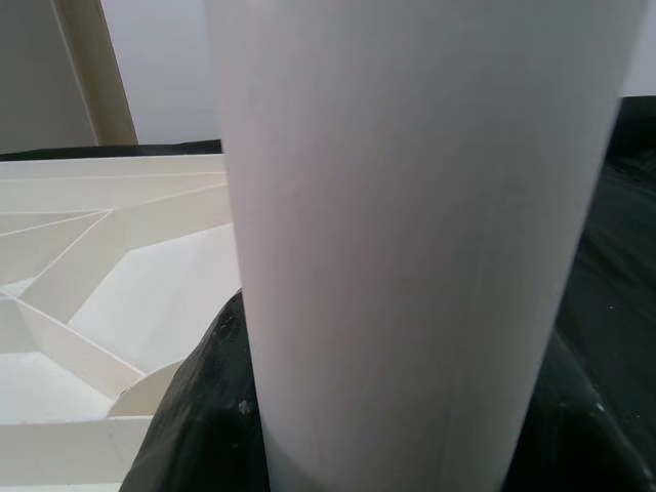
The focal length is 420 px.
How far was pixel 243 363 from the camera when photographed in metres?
0.063

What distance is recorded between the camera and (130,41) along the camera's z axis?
490 mm

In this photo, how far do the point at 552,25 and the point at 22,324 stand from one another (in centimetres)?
23.9

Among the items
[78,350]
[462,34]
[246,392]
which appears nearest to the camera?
[462,34]

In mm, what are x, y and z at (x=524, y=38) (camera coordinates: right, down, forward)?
(19, -19, 40)

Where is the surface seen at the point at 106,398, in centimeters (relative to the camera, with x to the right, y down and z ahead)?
(-9.5, 6.8, 17.6)

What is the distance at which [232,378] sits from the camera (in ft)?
0.197

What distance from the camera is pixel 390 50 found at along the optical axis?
40 millimetres

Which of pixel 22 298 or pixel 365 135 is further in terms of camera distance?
pixel 22 298

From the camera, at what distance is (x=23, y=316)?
197 mm

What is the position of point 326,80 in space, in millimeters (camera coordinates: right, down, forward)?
(0, -17, 43)

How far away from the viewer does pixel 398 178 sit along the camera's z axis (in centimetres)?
4.5

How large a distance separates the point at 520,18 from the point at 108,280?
0.260 m

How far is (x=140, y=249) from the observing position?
274 mm

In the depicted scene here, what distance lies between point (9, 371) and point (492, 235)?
8.88 inches

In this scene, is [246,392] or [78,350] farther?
[78,350]

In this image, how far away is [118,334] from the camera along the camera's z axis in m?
0.205

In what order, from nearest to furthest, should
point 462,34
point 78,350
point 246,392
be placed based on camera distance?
point 462,34 < point 246,392 < point 78,350

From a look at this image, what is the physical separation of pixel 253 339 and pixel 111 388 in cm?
15.2

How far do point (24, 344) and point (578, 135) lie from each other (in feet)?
0.789

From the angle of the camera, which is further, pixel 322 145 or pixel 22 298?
pixel 22 298

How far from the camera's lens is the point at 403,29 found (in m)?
0.039
